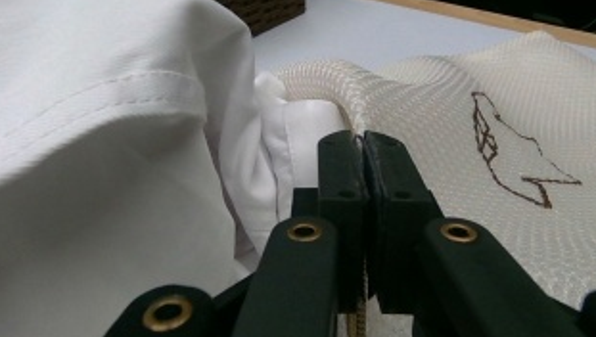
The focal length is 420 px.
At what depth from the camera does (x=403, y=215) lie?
76 millimetres

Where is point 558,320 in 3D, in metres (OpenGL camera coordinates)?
(0.033, -0.019, -0.051)

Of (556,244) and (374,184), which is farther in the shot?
(556,244)

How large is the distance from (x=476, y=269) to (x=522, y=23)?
44.5 centimetres

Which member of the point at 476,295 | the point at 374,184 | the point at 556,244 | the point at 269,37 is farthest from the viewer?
the point at 269,37

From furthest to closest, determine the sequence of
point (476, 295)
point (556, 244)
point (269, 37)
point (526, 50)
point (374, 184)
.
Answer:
point (269, 37) > point (526, 50) > point (556, 244) > point (374, 184) > point (476, 295)

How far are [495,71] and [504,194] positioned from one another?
12.0cm

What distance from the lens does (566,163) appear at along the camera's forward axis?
0.797ft

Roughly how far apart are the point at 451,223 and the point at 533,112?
9.62 inches

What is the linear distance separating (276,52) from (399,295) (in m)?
0.346

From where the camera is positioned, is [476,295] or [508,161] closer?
[476,295]

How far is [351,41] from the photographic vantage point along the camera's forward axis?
0.400 m

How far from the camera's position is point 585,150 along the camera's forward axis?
24.9 cm

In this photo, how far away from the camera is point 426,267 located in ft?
0.226

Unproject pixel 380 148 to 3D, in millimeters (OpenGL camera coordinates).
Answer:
(19, 5, -96)

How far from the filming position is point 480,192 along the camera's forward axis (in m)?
0.222

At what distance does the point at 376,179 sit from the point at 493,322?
0.129 feet

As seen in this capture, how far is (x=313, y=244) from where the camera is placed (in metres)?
0.070

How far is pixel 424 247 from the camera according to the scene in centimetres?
7.0

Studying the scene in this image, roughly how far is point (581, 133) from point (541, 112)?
0.028 metres

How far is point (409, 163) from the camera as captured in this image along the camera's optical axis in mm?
90

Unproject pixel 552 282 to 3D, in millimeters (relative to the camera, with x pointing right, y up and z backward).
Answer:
(117, -52, -186)

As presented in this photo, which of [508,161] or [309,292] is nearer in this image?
[309,292]
